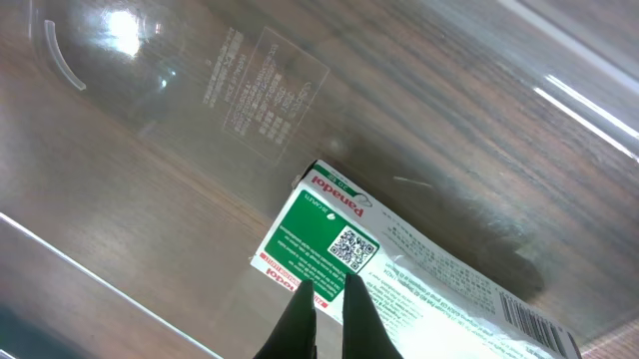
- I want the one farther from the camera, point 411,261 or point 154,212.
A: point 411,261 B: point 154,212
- B
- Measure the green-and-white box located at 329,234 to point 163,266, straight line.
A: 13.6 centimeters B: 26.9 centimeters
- A
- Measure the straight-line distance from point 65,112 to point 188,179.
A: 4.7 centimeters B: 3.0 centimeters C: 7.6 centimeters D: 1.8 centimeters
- C
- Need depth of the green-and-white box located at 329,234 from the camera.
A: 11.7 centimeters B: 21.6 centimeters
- A
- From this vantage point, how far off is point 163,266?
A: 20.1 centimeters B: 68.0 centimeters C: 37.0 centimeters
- A
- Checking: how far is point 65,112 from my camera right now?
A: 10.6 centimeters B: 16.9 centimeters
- B
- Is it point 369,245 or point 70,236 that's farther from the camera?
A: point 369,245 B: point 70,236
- B
